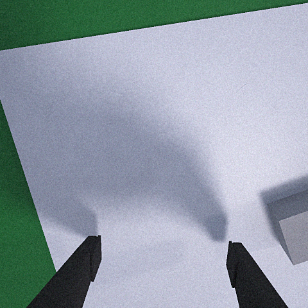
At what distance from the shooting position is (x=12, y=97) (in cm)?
15.8

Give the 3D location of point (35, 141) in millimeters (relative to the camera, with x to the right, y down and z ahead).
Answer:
(-66, -7, 165)

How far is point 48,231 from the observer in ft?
0.603

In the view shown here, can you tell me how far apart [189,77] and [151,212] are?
0.271 ft

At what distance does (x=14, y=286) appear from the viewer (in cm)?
20.1

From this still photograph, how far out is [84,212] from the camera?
17.8 centimetres

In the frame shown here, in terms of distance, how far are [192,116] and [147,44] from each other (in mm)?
44

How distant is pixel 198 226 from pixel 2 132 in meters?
0.128

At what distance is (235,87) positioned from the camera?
15.1 centimetres

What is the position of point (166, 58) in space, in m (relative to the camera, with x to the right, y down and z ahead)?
(0.007, -0.049, 0.148)

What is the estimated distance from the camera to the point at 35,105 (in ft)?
0.521

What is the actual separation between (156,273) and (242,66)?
0.459 ft

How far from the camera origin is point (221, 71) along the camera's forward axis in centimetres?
14.9

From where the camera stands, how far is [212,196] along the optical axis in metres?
0.172

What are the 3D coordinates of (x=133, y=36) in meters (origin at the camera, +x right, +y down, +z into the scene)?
(-0.010, -0.059, 0.146)

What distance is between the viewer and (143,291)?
0.196m
